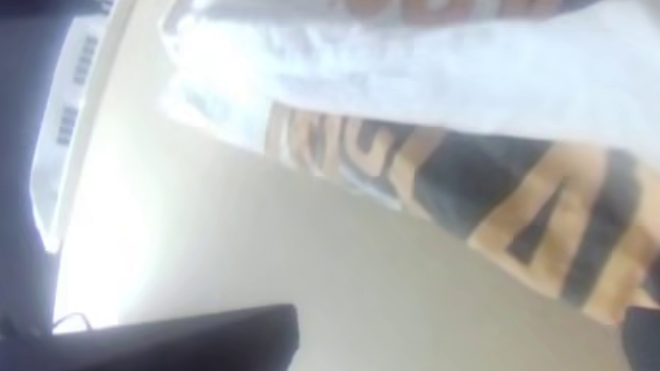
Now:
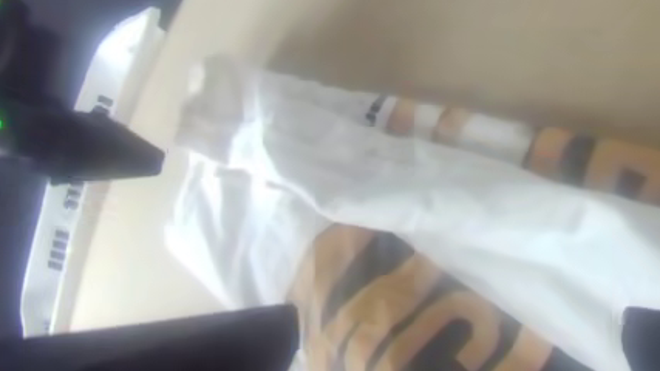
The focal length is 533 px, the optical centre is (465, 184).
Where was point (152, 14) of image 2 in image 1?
out of view
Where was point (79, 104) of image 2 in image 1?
out of view
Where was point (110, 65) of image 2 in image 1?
out of view
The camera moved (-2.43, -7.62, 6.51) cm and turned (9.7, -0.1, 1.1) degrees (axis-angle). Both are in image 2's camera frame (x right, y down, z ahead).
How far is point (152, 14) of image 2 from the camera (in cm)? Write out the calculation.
In image 1: out of view, so can't triangulate
Depth by eye ≈ 59.7 cm
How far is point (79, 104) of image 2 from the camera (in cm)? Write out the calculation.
In image 1: out of view, so can't triangulate
Depth by eye ≈ 82.3 cm
